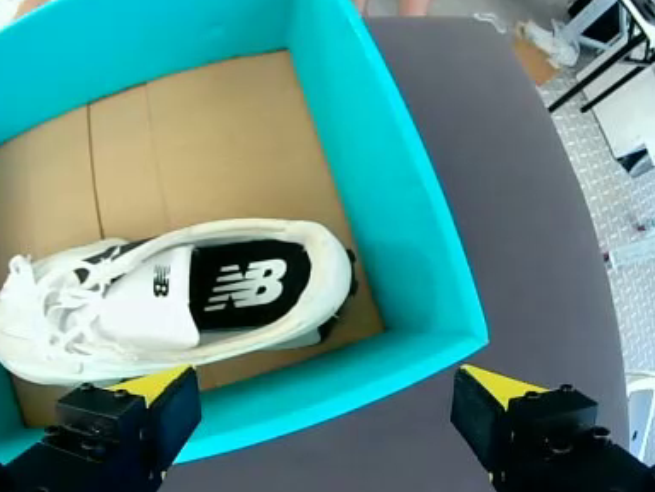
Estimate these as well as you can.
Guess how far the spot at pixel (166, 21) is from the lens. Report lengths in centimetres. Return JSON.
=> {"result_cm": 22.7}
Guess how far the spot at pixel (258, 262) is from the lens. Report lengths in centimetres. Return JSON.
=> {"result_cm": 24.1}
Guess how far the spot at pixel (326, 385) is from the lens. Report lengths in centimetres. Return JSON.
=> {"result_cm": 17.9}
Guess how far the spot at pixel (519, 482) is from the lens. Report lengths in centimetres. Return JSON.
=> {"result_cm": 6.0}
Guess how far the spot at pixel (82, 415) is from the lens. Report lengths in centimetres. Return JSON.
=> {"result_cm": 6.3}
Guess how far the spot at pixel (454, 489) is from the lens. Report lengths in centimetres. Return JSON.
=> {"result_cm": 27.9}
